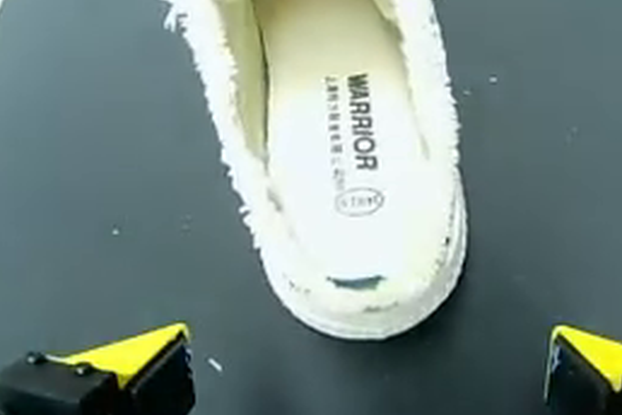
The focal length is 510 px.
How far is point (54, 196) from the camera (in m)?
0.228
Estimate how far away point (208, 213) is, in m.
0.214
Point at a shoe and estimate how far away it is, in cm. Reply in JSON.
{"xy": [338, 54], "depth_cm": 21.6}
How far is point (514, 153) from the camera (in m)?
0.215
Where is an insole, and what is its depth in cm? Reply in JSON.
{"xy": [348, 189], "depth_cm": 18.9}
